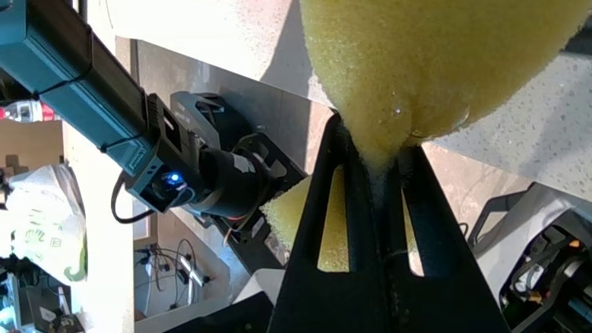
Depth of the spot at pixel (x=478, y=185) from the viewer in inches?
51.7 in
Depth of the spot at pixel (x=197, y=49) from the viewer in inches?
32.0 in
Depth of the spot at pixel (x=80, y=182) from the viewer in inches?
62.6 in
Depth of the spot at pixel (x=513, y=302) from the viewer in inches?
42.4 in
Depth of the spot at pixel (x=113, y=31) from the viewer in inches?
44.7 in
